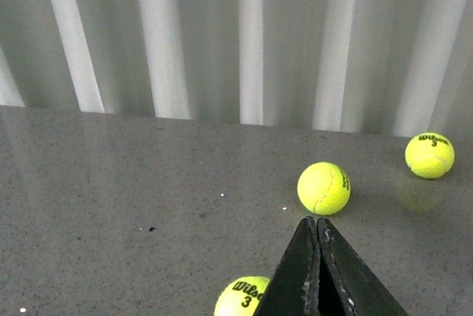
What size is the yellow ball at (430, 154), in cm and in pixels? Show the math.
Physical size ~ 6.7 cm
Endpoints: (430, 132), (430, 178)
Apparent size = 178 - 132 = 46 px
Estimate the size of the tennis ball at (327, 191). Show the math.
Physical size ~ 6.6 cm
Endpoints: (305, 169), (343, 207)
Apparent size = sqrt((343 - 305)**2 + (207 - 169)**2) = 54 px
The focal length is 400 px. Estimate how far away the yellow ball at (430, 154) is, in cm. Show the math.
Distance = focal length * physical size / apparent size = 400 * 6.7 / 46 = 58.3 cm
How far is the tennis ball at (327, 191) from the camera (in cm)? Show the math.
Distance = focal length * physical size / apparent size = 400 * 6.6 / 54 = 48.9 cm
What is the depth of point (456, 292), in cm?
42.6
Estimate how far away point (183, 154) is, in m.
0.631
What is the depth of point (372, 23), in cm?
61.5
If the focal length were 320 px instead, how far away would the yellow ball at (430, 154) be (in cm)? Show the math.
Distance = focal length * physical size / apparent size = 320 * 6.7 / 46 = 46.6 cm
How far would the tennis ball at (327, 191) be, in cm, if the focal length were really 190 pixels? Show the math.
Distance = focal length * physical size / apparent size = 190 * 6.6 / 54 = 23.2 cm
